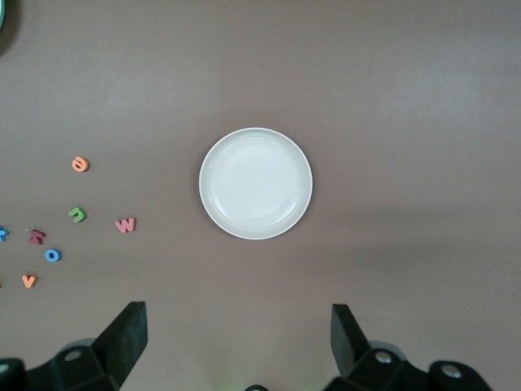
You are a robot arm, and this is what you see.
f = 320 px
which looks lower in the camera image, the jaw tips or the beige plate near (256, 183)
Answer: The jaw tips.
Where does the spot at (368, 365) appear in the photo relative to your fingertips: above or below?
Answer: Below.
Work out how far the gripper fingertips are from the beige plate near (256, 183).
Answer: 417 mm.
